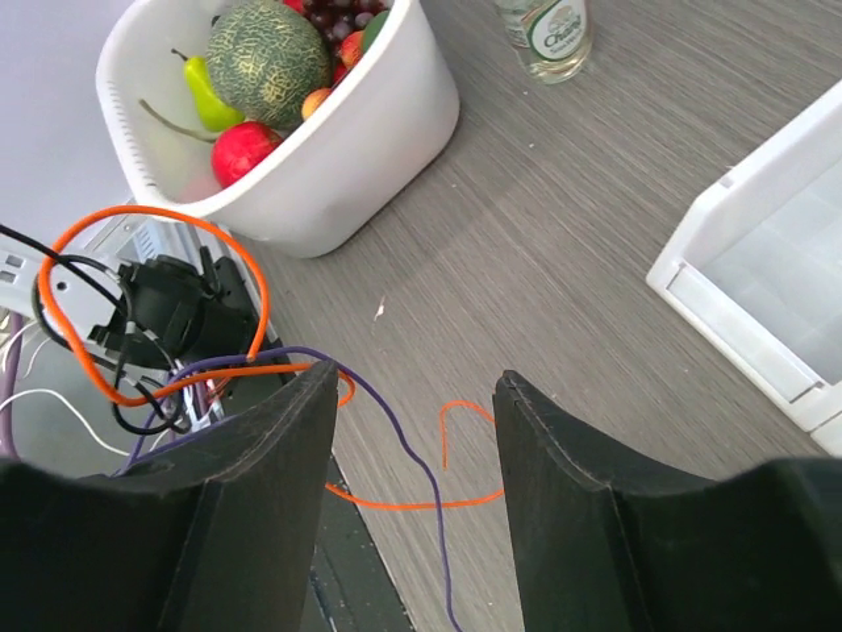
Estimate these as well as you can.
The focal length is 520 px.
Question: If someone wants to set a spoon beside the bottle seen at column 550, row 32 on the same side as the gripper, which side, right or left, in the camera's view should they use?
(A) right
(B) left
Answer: B

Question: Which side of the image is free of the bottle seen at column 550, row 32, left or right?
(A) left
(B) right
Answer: A

